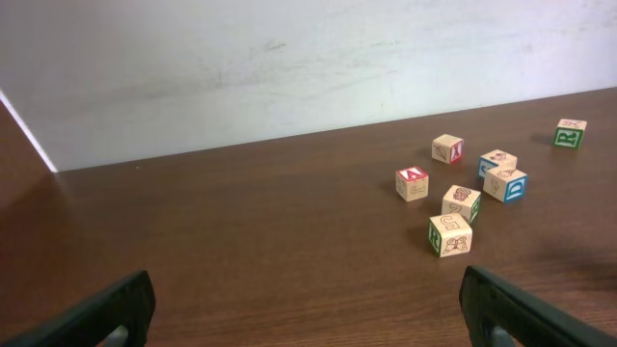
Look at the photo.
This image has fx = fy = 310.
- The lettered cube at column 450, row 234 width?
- The lettered cube at column 450, row 234: about 0.041 meters.
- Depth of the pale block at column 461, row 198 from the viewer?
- Somewhere near 0.338 meters.
